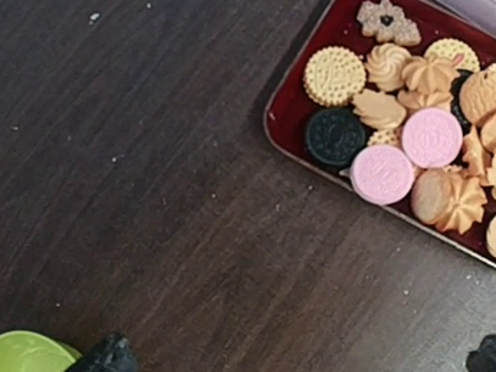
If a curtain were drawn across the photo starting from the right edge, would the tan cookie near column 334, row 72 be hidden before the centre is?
yes
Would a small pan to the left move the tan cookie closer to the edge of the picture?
yes
